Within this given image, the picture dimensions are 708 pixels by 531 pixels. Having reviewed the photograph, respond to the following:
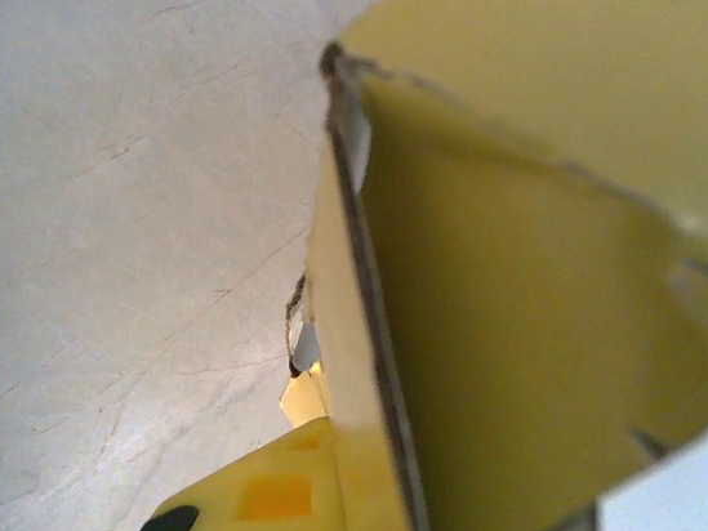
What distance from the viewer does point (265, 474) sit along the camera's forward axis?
0.071 meters

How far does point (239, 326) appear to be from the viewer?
0.256 metres

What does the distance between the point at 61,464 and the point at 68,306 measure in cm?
6.7

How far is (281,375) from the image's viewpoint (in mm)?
276

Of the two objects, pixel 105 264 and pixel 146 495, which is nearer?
pixel 105 264

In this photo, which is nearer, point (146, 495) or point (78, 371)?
point (78, 371)

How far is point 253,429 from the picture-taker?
0.268m

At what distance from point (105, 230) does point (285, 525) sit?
7.22 inches

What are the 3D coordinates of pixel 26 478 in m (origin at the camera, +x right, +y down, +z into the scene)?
(-0.132, 0.086, 0.203)

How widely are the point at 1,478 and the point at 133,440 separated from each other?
0.050 metres

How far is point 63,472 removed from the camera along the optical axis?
21.1 cm

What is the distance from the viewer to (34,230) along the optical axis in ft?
0.636

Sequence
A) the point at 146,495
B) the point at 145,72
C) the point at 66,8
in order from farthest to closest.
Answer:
the point at 146,495 > the point at 145,72 > the point at 66,8

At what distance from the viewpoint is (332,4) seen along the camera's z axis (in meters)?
0.266

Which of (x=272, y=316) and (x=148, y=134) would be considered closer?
(x=148, y=134)

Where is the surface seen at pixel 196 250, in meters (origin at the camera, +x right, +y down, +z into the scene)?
(-0.074, -0.007, 0.237)

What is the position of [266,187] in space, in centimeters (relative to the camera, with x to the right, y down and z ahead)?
(-4.4, -3.9, 25.6)

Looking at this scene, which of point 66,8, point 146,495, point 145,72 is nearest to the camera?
point 66,8

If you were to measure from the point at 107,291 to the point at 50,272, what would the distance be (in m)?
0.023

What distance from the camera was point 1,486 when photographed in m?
0.198

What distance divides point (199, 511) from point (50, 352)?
0.572 ft

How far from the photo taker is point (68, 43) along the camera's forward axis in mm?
193

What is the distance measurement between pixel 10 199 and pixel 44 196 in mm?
11
